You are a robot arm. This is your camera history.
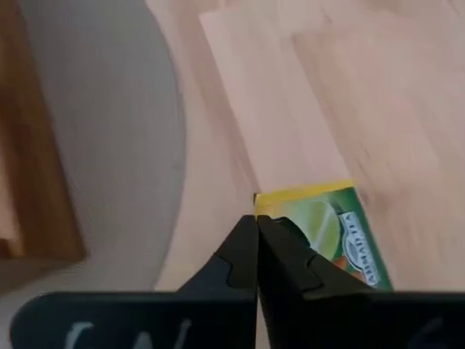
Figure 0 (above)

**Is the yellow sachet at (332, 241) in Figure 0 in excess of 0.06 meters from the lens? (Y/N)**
Y.

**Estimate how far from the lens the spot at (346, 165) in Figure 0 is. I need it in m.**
0.161

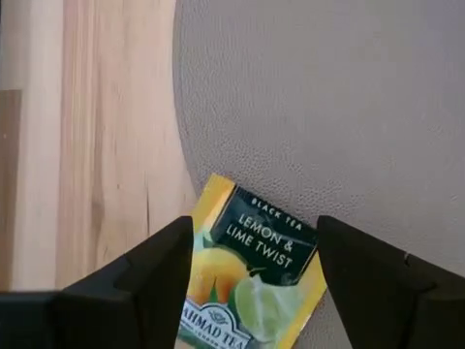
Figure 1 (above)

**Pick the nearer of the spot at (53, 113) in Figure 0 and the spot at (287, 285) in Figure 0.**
spot at (287, 285) in Figure 0

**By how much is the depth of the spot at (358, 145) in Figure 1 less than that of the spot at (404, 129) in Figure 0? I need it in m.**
0.036

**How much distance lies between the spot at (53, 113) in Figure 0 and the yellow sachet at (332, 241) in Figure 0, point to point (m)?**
0.162

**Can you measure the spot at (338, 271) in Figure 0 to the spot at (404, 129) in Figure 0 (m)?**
0.129

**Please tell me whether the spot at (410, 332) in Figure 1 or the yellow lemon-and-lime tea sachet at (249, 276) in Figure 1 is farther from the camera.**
yellow lemon-and-lime tea sachet at (249, 276) in Figure 1

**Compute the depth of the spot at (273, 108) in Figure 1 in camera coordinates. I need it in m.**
0.136

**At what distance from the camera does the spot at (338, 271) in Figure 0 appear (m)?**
0.066

